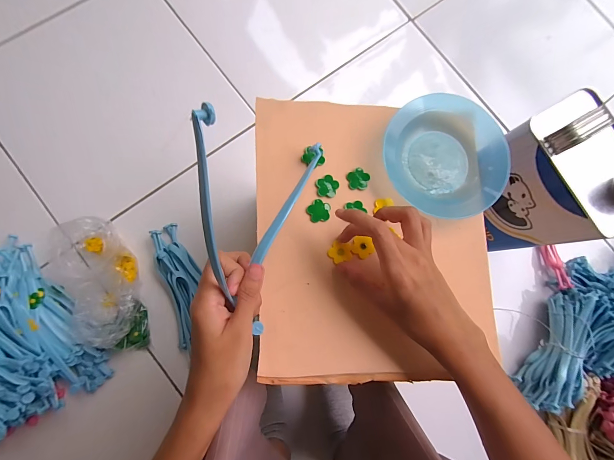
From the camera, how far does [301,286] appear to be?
0.294 metres

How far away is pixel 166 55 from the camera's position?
74.9 centimetres

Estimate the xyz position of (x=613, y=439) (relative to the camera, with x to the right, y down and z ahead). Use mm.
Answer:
(482, 330, 470)

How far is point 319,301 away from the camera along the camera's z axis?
0.966ft

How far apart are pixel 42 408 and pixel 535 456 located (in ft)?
1.837

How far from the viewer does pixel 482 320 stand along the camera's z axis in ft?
1.000

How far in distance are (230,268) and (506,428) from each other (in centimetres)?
25.0

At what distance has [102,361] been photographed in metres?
0.470

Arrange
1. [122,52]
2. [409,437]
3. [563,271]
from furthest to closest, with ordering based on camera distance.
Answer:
[122,52]
[563,271]
[409,437]

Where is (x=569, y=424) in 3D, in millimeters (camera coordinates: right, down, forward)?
(431, 320, 490)

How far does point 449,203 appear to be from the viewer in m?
0.311

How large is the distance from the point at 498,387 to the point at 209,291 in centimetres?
24.3

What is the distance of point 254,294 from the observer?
23.5 centimetres

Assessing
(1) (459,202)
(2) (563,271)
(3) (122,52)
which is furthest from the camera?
(3) (122,52)

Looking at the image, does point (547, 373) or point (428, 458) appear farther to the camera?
point (547, 373)

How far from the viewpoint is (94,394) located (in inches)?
18.77

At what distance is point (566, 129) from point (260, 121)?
13.51 inches

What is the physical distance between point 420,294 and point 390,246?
4.6cm

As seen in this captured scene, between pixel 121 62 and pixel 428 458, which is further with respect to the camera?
pixel 121 62

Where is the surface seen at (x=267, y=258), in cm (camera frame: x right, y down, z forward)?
(-3.8, 2.8, 29.1)

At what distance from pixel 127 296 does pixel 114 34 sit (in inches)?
24.35

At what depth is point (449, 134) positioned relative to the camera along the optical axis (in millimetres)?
325

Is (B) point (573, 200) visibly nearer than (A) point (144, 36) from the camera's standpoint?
Yes
